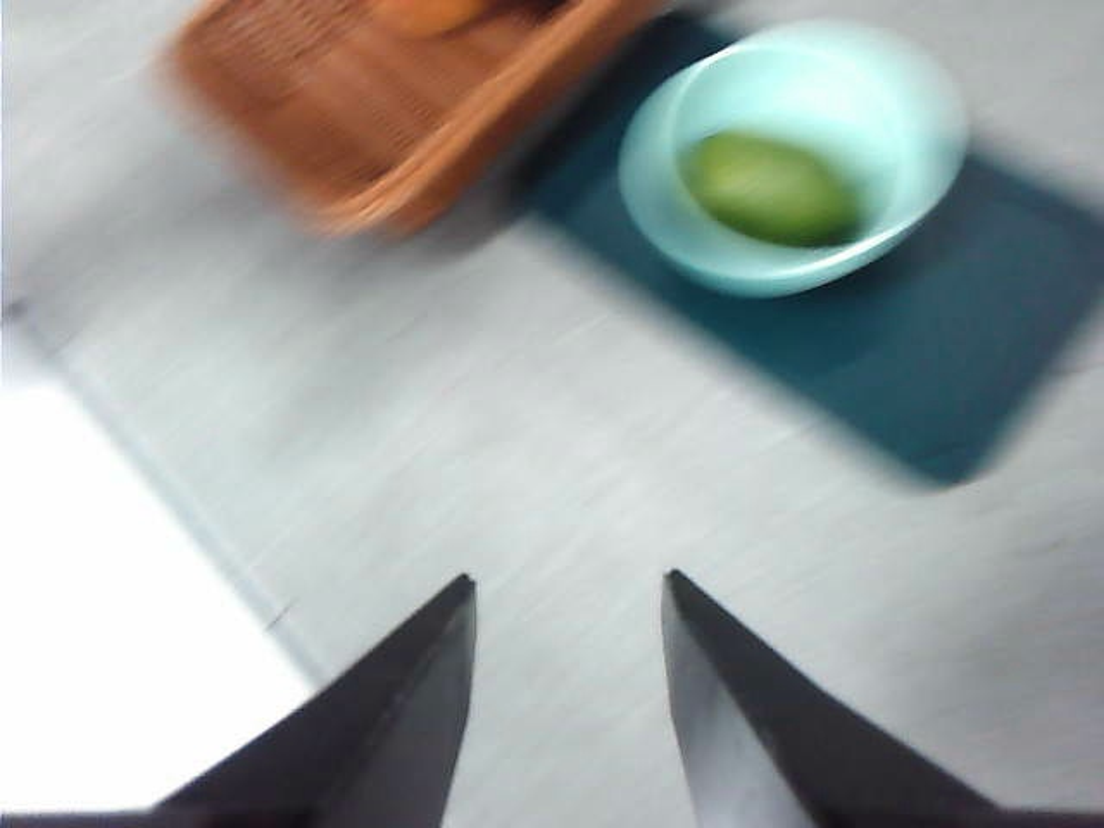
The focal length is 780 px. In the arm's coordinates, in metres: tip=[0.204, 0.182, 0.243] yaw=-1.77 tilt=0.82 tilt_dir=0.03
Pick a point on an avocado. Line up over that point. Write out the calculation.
Avocado: at (770, 187)
Going straight down, the gripper lands at: (692, 699)
Gap right in the image ≈ 0.050 m
Gap up in the image ≈ 0.201 m
Image right, in the arm's axes = (cos(yaw), sin(yaw)) = (cos(-1.77), sin(-1.77)) = (-0.198, -0.980)
Image up, in the arm's axes = (-sin(yaw), cos(yaw)) = (0.980, -0.198)
Move = gap right * image right + gap up * image up = 0.050 * (-0.198, -0.980) + 0.201 * (0.980, -0.198) = (0.187, -0.089) m
Target = tip + move = (0.204, 0.182) + (0.187, -0.089) = (0.391, 0.093) m
Length of the move = sqrt(0.187^2 + (-0.089)^2) = 0.207 m
Lined up before the move (within 0.02 m)? 0.207 >= 0.02, so no
